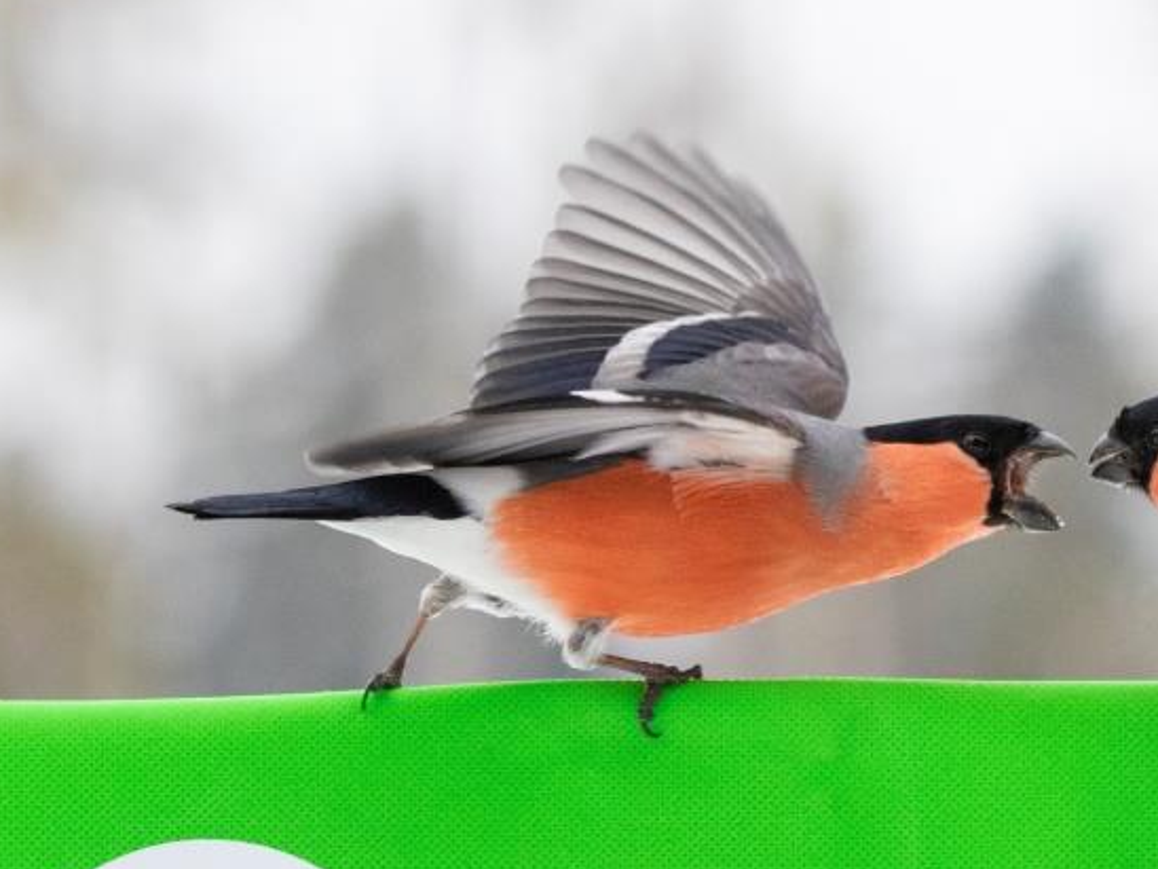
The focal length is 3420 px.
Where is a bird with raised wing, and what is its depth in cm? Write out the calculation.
Pixel: (662, 440)
Endpoints: (180, 504), (1049, 434)
Size in pixels = sqrt((1049 - 180)**2 + (504 - 434)**2) = 872 px
Real size ~ 15.5 cm
Distance from the camera = focal length * real size / size in pixels = 3420 * 15.5 / 872 = 60.8 cm
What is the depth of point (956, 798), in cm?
55.8
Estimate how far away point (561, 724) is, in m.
0.558
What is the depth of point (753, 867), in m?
0.556
